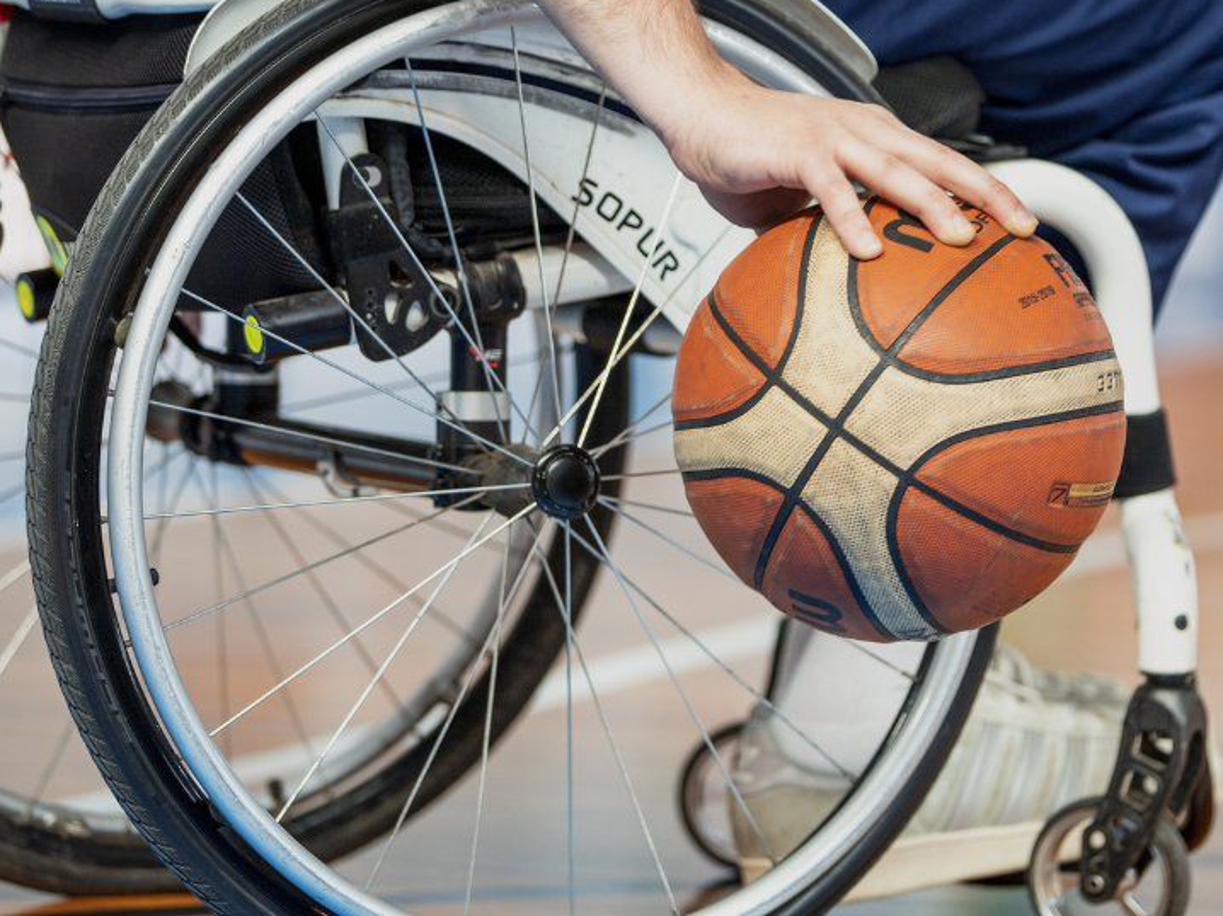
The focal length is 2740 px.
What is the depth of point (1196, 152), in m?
1.75
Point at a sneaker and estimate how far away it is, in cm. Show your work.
Location: (966, 795)
Opposite edges: (733, 841), (1121, 726)
Size in pixels = sqrt((1121 - 733)**2 + (841 - 726)**2) = 405 px
Real size ~ 26.7 cm
Depth = focal length * real size / size in pixels = 2740 * 26.7 / 405 = 180.6 cm
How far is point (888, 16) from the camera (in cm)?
166.7
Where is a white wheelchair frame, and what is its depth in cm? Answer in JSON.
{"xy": [1029, 181], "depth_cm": 168.8}
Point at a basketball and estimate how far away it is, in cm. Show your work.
Location: (900, 424)
Opposite edges: (675, 416), (1119, 428)
Size in pixels = sqrt((1119 - 675)**2 + (428 - 416)**2) = 444 px
Real size ~ 23.2 cm
Depth = focal length * real size / size in pixels = 2740 * 23.2 / 444 = 143.2 cm
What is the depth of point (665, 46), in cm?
143.8
